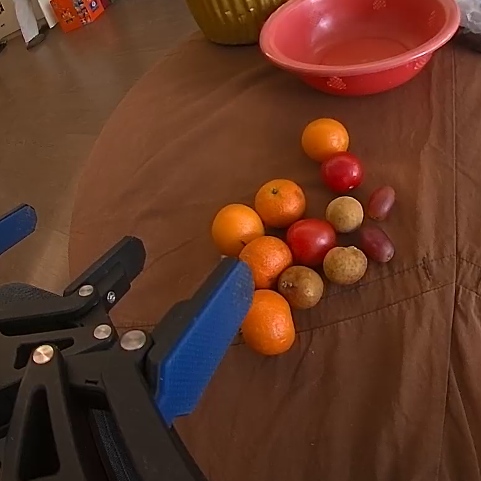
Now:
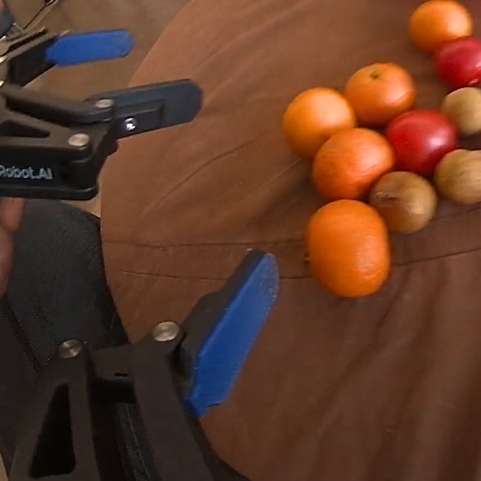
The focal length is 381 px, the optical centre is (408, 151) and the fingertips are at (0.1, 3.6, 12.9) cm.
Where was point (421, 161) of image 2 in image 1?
[311, 257]
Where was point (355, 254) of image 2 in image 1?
[270, 327]
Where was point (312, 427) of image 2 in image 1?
[262, 450]
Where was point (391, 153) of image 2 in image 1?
[289, 253]
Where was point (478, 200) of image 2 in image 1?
[354, 282]
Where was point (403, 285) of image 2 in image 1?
[309, 344]
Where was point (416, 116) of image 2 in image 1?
[306, 224]
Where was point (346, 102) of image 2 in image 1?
[256, 215]
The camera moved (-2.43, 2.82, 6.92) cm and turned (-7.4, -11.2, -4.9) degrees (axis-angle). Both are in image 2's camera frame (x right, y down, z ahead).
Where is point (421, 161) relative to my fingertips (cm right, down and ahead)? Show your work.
In image 1: (311, 257)
Lens distortion: too large to triangulate
Estimated depth ~ 16.9 cm
Right of the camera = (x - centre x) * depth / focal length = (421 - 408) * 16.9 / 381 = 0.6 cm
Down from the camera = (y - centre y) * depth / focal length = (161 - 151) * 16.9 / 381 = 0.4 cm
Offset = (right, down, depth) - fingertips = (0.6, 0.4, 16.9) - (0.1, 3.6, 12.9) = (0.5, -3.2, 4.0) cm
If I closed now, would that point be between the fingertips? no
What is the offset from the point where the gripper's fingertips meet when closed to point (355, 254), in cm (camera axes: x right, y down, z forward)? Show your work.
In image 1: (270, 327)
Lens distortion: too large to triangulate
Estimated depth ~ 13.4 cm
Right of the camera = (x - centre x) * depth / focal length = (355 - 408) * 13.4 / 381 = -1.9 cm
Down from the camera = (y - centre y) * depth / focal length = (254 - 151) * 13.4 / 381 = 3.6 cm
Offset = (right, down, depth) - fingertips = (-1.9, 3.6, 13.4) - (0.1, 3.6, 12.9) = (-2.0, 0.0, 0.5) cm
If I closed now, would that point be between the fingertips? maybe
